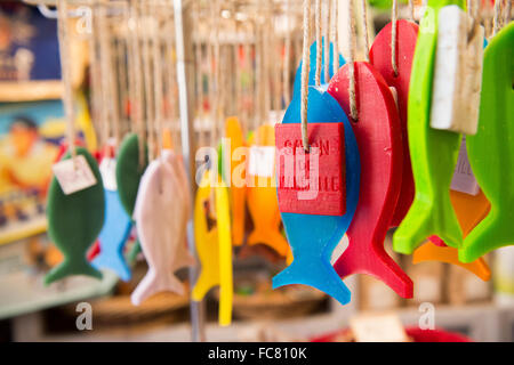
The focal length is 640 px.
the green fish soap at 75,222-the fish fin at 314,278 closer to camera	fish fin
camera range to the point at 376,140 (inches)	16.4
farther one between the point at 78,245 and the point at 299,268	point at 78,245
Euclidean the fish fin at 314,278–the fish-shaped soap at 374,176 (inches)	3.2
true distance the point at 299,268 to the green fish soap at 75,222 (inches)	10.1
